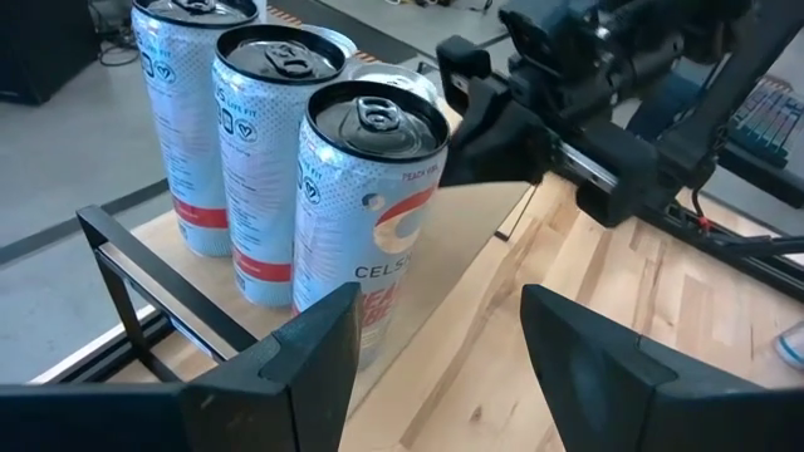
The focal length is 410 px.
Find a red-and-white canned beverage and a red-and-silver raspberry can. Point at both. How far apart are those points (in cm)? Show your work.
Red-and-white canned beverage: at (374, 131), depth: about 14.8 cm
Red-and-silver raspberry can: at (180, 25), depth: about 17.4 cm
Difference in the image plane: about 10.1 cm
Depth difference = 17.4 - 14.8 = 2.6 cm
Straight-line distance = sqrt(difference in the image plane^2 + depth difference^2) = sqrt(10.1^2 + 2.6^2) = 10.4 cm
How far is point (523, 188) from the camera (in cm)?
42.0
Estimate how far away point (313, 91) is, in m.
0.162
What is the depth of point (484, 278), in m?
0.522
